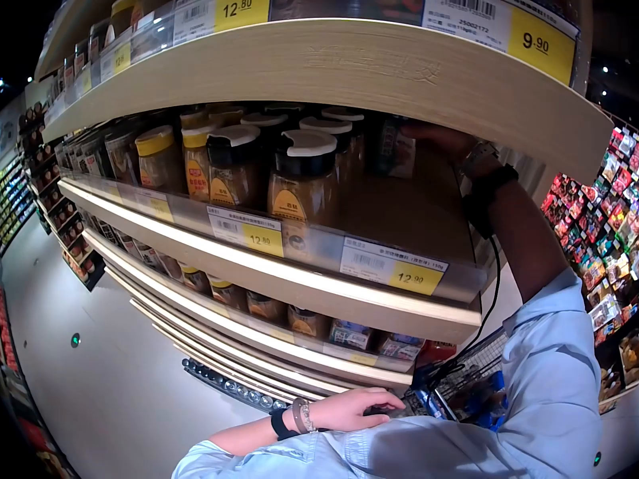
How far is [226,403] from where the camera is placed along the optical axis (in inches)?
42.07

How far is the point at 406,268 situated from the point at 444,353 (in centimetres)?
89.1

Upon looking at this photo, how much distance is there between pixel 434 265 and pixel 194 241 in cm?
22.0

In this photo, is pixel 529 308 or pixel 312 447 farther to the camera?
pixel 312 447

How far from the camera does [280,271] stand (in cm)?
20.4

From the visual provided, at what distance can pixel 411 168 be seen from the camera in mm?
310

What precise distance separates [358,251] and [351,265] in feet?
0.05

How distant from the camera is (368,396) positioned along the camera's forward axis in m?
0.29

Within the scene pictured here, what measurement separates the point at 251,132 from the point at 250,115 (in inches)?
2.95

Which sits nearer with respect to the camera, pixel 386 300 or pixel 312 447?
pixel 386 300

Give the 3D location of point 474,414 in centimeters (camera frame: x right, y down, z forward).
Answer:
(39.9, 47.3, 42.6)

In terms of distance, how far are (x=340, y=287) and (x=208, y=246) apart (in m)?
0.13

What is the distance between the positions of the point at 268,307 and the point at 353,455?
23.5cm

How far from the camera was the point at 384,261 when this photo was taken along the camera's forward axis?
0.18 metres

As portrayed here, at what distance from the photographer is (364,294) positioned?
18.7cm

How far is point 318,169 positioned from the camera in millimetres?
172

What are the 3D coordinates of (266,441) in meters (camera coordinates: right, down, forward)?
(-0.082, 0.285, 0.252)

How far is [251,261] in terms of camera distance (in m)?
0.21

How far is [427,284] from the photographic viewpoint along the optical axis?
0.575 ft

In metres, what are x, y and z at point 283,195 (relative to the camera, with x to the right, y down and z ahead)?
(-0.026, -0.032, 0.174)
